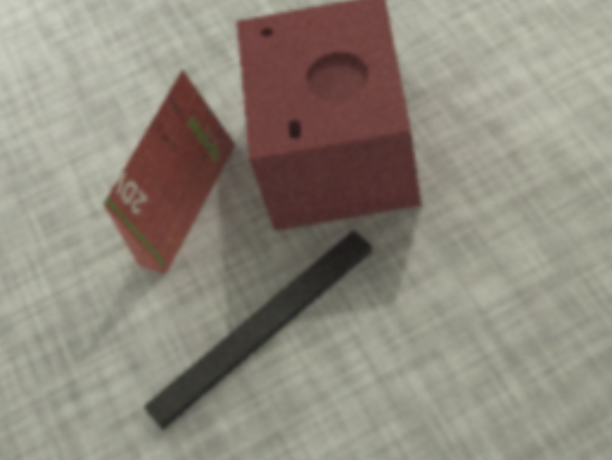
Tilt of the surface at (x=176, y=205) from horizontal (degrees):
75
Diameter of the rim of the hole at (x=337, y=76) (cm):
3
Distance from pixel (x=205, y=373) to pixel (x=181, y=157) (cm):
12
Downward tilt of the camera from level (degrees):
58
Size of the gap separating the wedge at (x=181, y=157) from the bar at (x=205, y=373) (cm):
6
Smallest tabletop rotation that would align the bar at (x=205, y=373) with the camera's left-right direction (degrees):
41
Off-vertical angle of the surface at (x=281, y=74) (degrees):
90
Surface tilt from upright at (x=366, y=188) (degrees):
0
